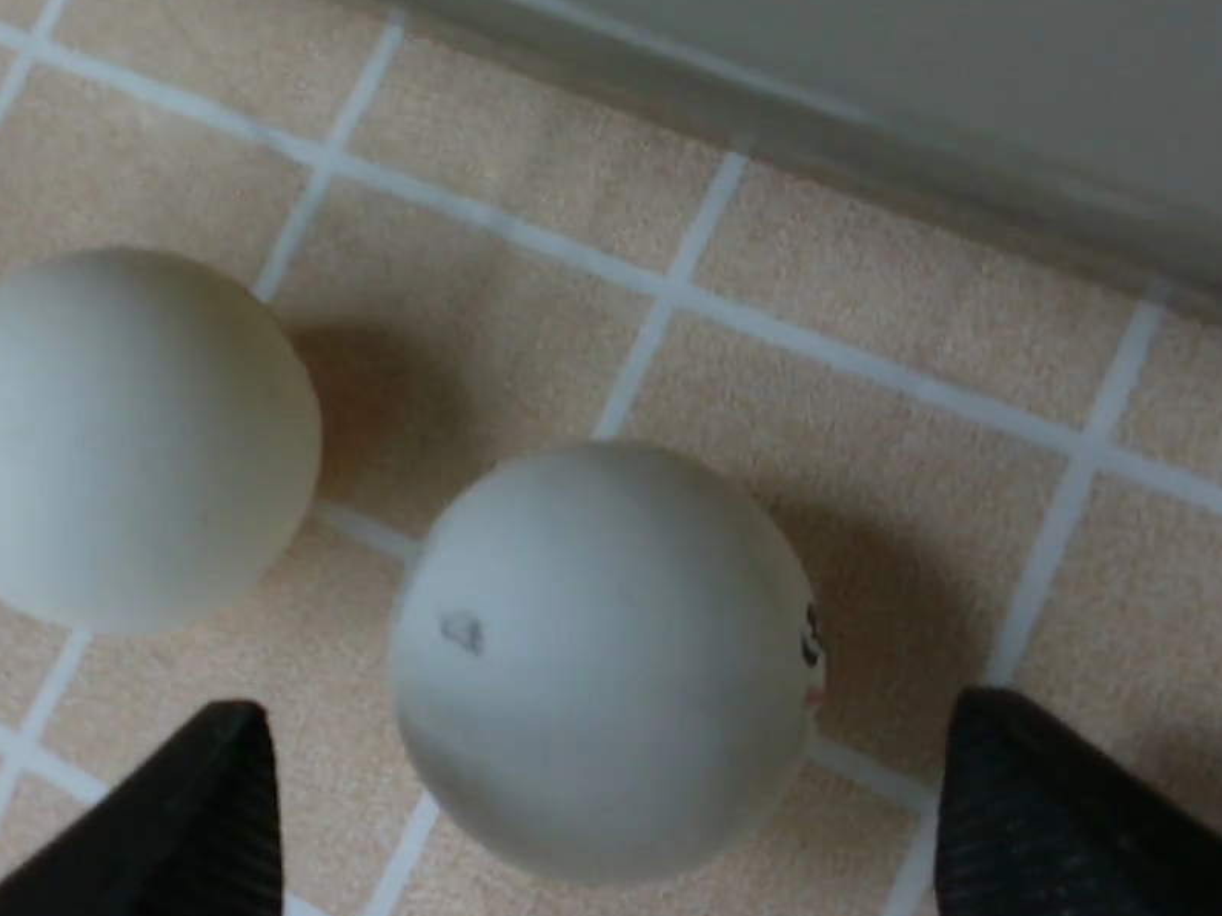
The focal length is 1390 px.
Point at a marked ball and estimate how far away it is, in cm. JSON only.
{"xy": [606, 655], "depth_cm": 11.2}
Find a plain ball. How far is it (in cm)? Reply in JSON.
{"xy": [114, 438], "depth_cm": 13.0}
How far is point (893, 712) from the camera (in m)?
0.14
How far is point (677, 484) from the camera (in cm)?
12.2
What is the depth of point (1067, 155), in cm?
6.2
